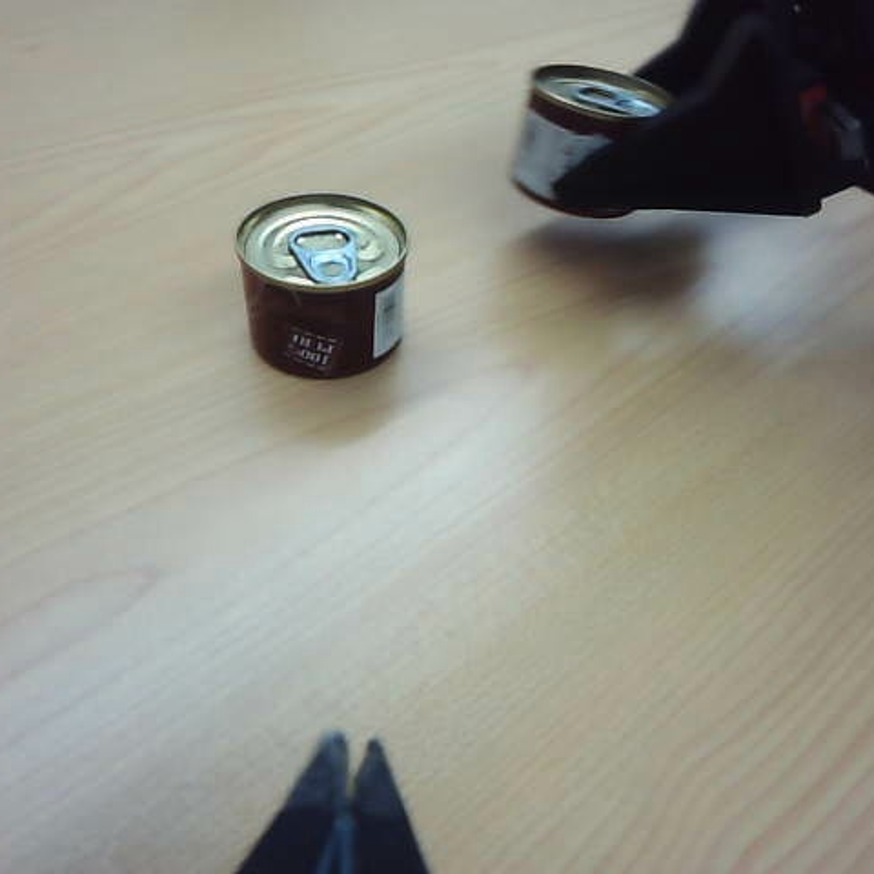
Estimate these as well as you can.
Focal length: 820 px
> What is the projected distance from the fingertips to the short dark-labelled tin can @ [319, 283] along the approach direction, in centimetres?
The gripper's remaining advance to be level with the short dark-labelled tin can @ [319, 283] is 17.5 centimetres.
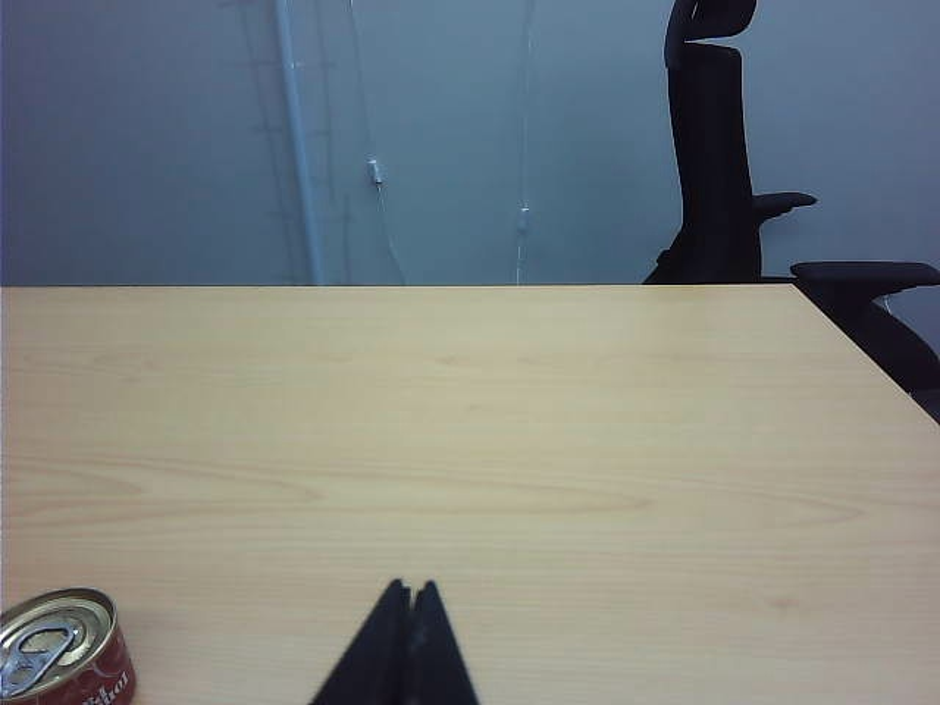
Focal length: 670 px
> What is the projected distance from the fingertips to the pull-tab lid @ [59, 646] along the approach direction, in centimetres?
The gripper's remaining advance to be level with the pull-tab lid @ [59, 646] is 9.5 centimetres.
